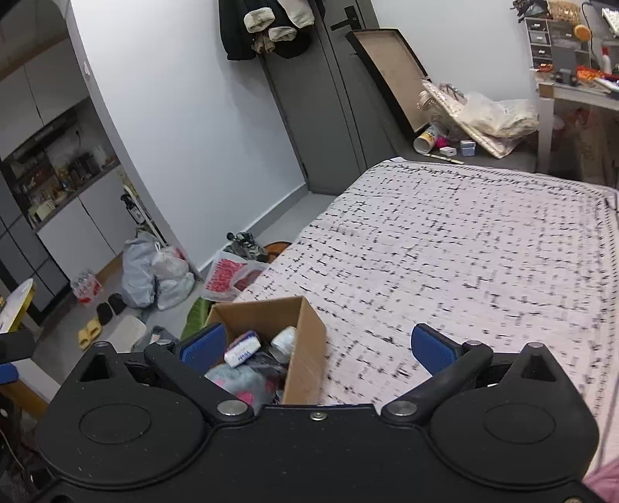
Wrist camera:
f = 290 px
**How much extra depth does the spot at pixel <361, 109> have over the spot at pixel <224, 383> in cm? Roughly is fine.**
97 centimetres

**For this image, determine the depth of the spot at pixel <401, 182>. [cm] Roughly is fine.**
69 centimetres

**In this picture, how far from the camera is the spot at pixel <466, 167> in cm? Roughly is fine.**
64 centimetres

